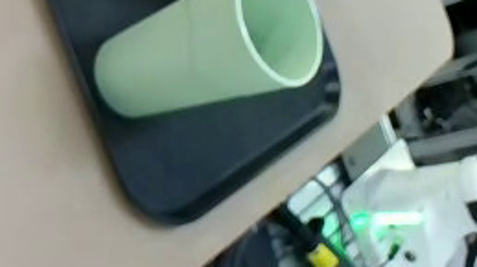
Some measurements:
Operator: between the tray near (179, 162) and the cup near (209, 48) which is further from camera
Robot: I'd go with the tray.
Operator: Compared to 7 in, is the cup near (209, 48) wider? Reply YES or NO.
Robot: NO.
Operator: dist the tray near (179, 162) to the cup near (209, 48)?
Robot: Straight line: 168 mm.
